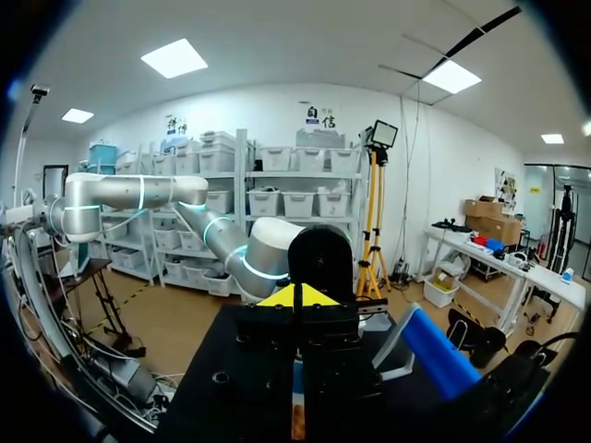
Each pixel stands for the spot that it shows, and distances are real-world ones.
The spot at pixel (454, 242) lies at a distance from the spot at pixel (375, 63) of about 6.9 ft.
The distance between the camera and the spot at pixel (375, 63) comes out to 4.9 ft.
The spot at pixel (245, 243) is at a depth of 1.4 ft.
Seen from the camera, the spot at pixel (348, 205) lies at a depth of 7.3 ft.
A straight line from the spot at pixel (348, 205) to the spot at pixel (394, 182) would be 2.5 ft long.
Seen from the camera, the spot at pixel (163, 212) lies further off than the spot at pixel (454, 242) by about 0.8 ft.
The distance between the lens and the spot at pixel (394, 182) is 7.6 ft.
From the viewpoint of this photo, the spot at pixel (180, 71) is 4.7 ft away.
